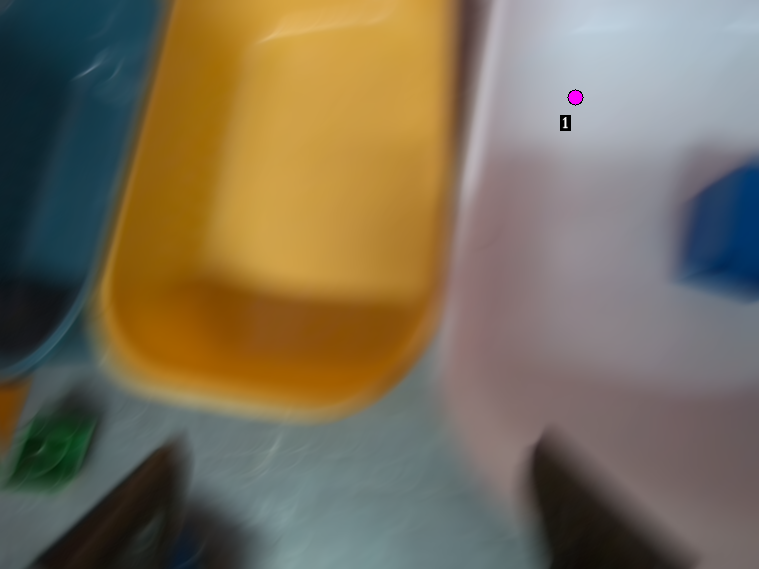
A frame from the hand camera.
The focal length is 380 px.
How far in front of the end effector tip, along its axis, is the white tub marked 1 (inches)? 6.1 inches
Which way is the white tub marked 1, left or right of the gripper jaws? right
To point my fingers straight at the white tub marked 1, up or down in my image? up
